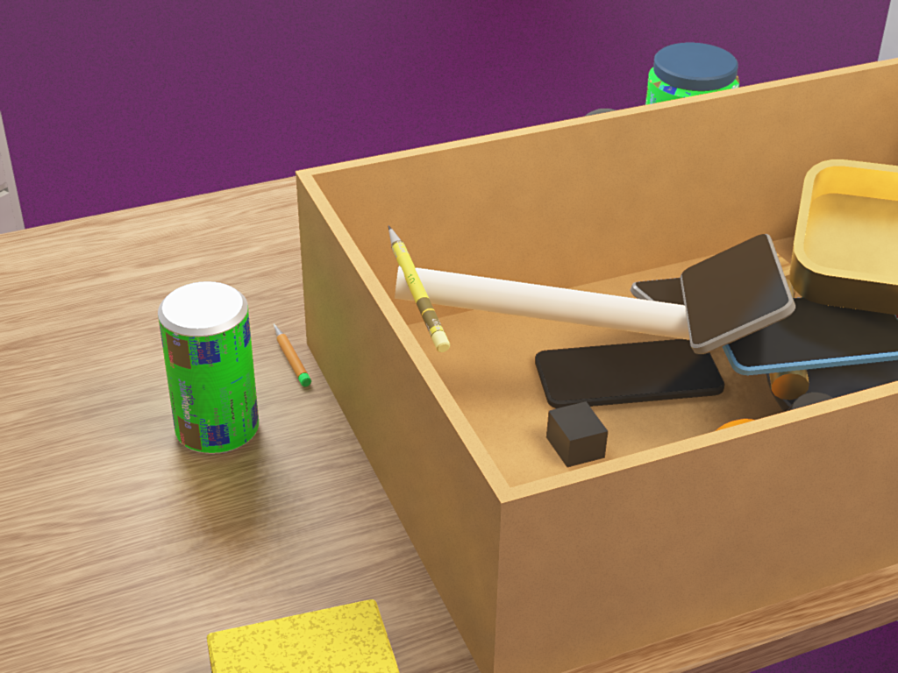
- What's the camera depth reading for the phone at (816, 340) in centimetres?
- ~100.8 centimetres
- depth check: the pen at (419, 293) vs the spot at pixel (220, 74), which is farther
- the spot at pixel (220, 74)
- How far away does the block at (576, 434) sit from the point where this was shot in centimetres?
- ~104.2 centimetres
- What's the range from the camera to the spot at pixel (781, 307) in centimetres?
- ~94.4 centimetres
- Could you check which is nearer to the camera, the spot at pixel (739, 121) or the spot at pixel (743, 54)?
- the spot at pixel (739, 121)
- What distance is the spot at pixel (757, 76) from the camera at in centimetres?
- ~319.0 centimetres
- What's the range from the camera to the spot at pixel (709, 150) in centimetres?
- ~121.5 centimetres
